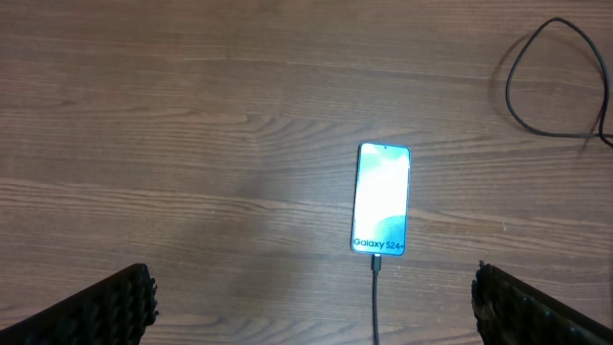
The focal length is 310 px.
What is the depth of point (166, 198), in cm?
43.7
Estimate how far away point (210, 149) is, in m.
0.45
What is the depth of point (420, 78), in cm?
48.6
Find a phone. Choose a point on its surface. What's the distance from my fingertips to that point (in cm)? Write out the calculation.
Where the fingertips would meet: at (304, 283), depth ~ 9.5 cm
Phone: at (384, 161), depth ~ 45.3 cm
Forward = object depth - fingertip depth = 45.3 - 9.5 = 35.8 cm
Right of the fingertips ~ 11.3 cm
Down from the fingertips ~ -5.1 cm
Distance = sqrt(forward**2 + right**2 + down**2) = sqrt(35.8**2 + 11.3**2 + (-5.1)**2) = 37.9 cm
